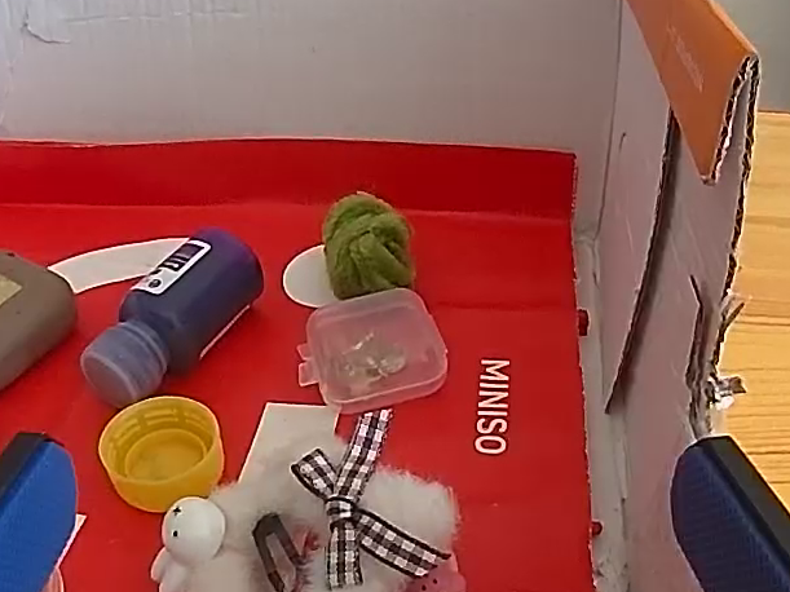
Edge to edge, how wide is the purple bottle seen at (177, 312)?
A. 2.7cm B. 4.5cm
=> A. 2.7cm
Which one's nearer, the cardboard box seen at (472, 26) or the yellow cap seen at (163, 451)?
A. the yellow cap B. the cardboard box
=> A. the yellow cap
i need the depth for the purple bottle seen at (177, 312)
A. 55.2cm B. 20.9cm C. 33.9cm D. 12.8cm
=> B. 20.9cm
